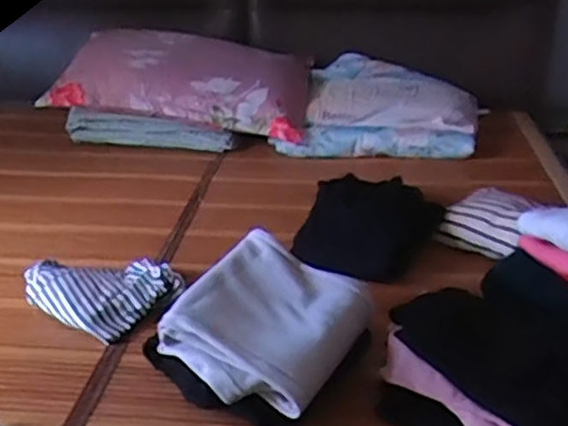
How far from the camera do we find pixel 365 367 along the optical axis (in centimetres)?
95.7

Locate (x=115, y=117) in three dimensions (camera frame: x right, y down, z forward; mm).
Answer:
(-451, -256, 1812)

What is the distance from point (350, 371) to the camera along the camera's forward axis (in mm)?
962

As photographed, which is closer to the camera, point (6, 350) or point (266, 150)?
point (6, 350)

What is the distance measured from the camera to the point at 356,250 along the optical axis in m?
1.37

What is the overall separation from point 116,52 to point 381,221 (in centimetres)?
94.0

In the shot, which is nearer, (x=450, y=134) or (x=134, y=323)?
(x=134, y=323)

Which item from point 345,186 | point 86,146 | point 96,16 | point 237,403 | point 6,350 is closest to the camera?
point 237,403

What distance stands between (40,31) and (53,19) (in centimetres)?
6.4

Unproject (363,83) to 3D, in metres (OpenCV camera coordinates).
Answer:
(0.227, -0.370, 1.935)

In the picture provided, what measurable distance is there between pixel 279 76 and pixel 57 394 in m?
1.11

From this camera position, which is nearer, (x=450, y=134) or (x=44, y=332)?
(x=44, y=332)

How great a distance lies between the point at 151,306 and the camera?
1146 mm

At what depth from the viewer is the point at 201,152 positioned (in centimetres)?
183.9

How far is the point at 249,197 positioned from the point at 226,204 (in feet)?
0.19

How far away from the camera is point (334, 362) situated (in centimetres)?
88.9

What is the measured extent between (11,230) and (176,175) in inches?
16.78

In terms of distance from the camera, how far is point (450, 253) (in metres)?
1.29

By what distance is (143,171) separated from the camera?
1.75m

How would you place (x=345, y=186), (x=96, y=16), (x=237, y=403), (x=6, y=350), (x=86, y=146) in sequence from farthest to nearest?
(x=96, y=16), (x=86, y=146), (x=345, y=186), (x=6, y=350), (x=237, y=403)

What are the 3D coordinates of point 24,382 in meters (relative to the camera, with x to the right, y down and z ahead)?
(-0.389, 0.255, 1.017)

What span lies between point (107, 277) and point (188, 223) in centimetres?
30.7

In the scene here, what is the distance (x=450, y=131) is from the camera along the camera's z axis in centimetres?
170.6
